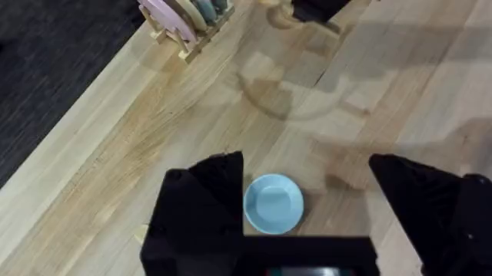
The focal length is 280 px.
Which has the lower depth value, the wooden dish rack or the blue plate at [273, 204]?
the blue plate

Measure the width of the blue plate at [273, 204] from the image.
about 77mm

